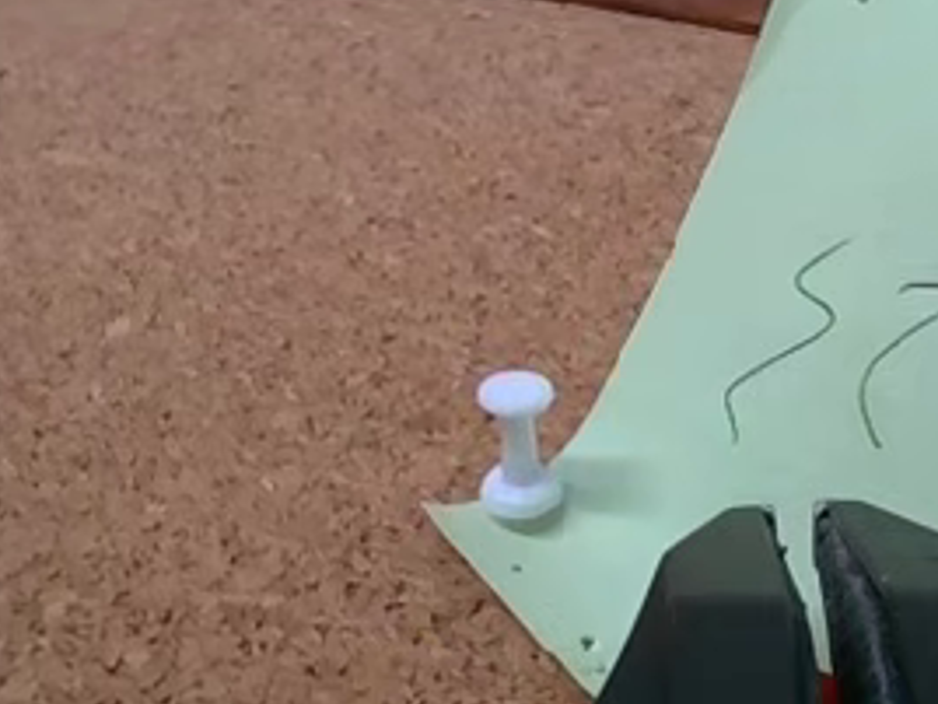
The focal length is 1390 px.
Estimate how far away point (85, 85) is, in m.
0.207
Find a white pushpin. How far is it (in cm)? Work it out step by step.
Pixel: (516, 446)
Edge pixels: (517, 372), (522, 519)
Span in the image = √((522 − 517)² + (519 − 372)²) = 147 px
Real span ≈ 1.4 cm
Distance = focal length × real span ÷ span in the image = 1390 × 1.4 ÷ 147 = 13.2 cm
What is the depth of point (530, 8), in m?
0.219
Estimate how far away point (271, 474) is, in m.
0.137
